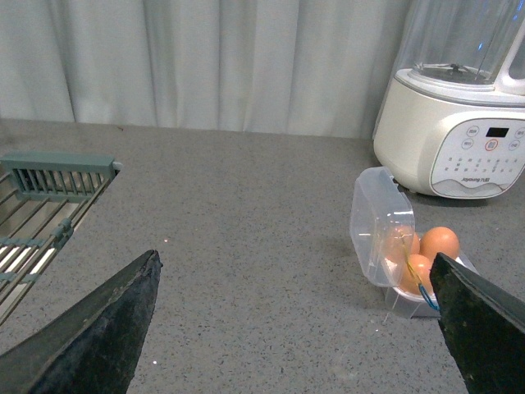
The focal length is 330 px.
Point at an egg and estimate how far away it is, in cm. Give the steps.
Location: (441, 240)
Edge pixels: (420, 244), (458, 244)
Span in the image = 458 - 420 = 38 px
Actual span ~ 4.2 cm
Depth = focal length * actual span / span in the image = 330 * 4.2 / 38 = 36.5 cm
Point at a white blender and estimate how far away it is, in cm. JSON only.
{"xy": [449, 133], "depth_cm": 45.8}
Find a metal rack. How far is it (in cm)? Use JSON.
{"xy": [50, 189], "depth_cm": 61.2}
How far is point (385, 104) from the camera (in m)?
0.581
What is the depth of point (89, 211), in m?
0.470
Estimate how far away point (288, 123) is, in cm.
74.0
